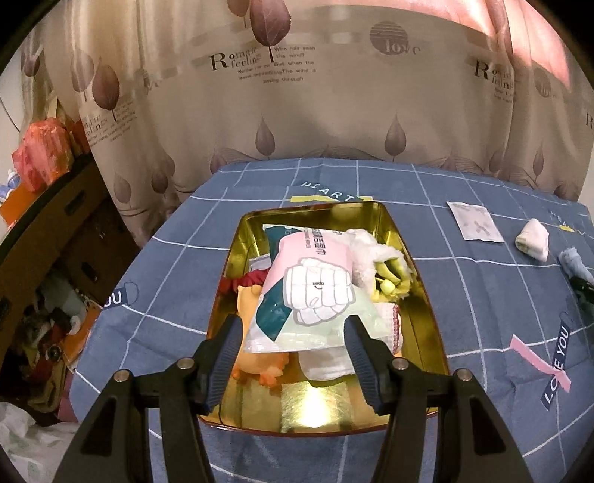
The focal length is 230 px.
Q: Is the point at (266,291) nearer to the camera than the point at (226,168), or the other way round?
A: The point at (266,291), I think.
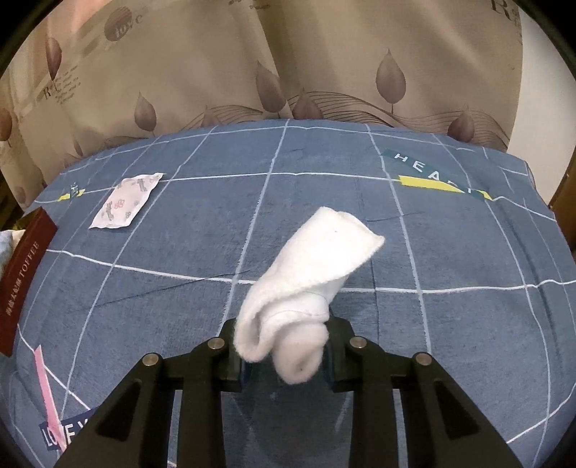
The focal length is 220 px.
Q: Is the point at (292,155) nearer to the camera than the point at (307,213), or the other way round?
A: The point at (307,213), I think.
